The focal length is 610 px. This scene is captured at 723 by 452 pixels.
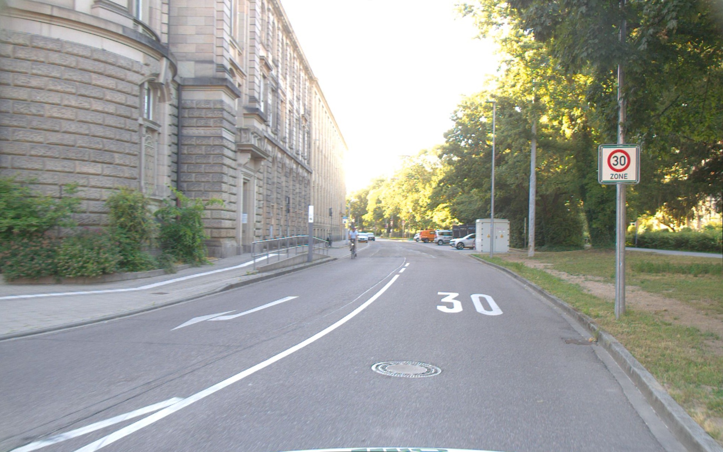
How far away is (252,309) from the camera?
38.0 ft

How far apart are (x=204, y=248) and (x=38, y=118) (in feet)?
21.8

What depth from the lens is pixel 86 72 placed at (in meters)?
17.2

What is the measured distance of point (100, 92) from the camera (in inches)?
687

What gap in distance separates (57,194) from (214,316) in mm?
8566

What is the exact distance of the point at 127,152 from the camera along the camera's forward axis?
18.2 m

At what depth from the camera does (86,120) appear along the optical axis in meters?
17.1

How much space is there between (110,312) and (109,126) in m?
8.26

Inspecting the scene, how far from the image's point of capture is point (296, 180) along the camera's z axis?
51951 millimetres

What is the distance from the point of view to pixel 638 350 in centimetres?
777

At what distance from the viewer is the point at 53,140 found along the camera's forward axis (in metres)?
16.4

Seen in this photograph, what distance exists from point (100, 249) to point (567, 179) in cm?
2861

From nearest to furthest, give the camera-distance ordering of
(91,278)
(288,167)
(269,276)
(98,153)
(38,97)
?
(91,278) → (38,97) → (98,153) → (269,276) → (288,167)

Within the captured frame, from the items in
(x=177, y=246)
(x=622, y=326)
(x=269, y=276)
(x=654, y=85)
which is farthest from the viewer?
(x=177, y=246)

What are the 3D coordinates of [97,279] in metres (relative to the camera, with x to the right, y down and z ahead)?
(-6.71, 1.35, 15.09)

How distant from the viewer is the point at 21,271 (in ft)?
46.9

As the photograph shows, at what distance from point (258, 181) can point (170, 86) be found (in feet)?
33.0

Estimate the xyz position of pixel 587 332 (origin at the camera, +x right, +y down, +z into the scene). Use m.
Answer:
(3.63, 1.72, 10.03)

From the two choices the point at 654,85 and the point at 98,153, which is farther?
the point at 98,153

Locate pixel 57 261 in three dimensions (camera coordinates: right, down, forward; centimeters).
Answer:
(-746, 89, 1463)

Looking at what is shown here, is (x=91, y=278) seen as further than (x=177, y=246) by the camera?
No

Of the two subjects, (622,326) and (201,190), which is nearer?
(622,326)

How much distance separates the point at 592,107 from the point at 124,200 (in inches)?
490
